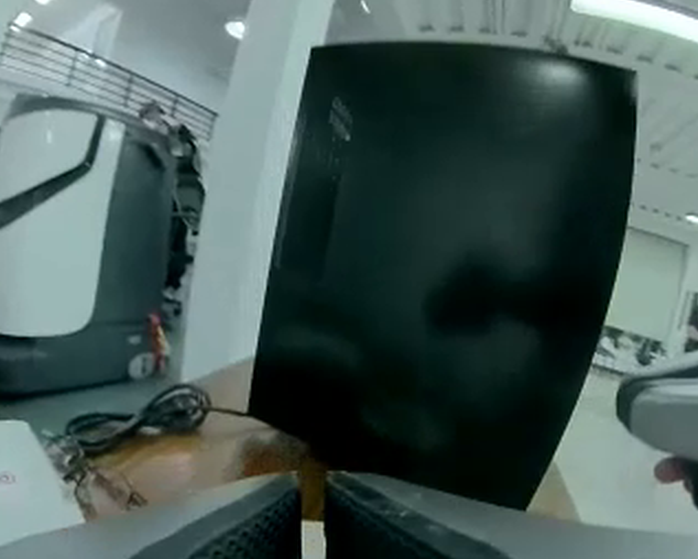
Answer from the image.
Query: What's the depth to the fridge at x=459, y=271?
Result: It's roughly 36cm from the lens.
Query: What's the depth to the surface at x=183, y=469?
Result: It's roughly 33cm from the lens.
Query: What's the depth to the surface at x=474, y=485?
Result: It's roughly 34cm from the lens.
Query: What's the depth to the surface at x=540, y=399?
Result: It's roughly 33cm from the lens.
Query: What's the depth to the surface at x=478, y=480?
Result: It's roughly 34cm from the lens.
